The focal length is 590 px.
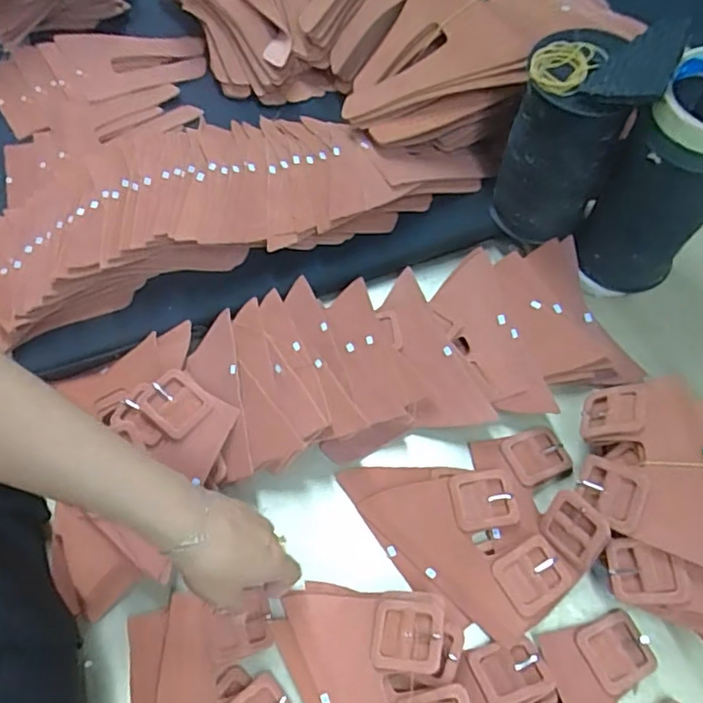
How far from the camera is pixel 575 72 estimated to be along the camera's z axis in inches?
18.29

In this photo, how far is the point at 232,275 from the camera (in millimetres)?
586

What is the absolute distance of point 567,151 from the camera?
0.492 m

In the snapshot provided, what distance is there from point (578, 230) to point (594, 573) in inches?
12.40

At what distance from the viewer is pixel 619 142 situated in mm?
484

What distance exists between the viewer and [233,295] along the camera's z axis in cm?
57.0

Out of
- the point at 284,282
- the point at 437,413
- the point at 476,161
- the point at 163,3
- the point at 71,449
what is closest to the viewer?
the point at 71,449

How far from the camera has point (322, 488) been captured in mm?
519

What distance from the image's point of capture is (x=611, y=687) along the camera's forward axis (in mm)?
428

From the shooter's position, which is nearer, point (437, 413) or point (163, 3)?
point (437, 413)

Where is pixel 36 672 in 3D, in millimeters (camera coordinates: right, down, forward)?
(-180, 184, 337)

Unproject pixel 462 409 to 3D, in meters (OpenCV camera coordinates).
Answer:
(0.096, 0.050, 0.511)

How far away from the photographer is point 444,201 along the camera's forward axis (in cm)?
61.7

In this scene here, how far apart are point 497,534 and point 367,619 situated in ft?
0.416

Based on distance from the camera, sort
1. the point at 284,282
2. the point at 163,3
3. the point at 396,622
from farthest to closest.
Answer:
1. the point at 163,3
2. the point at 284,282
3. the point at 396,622

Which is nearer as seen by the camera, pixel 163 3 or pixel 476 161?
pixel 476 161

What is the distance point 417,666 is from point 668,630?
0.208m

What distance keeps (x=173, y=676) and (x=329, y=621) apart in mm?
124

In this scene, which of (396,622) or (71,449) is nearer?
(71,449)

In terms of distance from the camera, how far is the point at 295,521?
51.0 cm

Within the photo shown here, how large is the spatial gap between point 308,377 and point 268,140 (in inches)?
10.76

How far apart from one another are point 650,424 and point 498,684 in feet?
0.726

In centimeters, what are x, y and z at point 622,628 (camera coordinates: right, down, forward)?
(20.8, 21.2, 45.3)
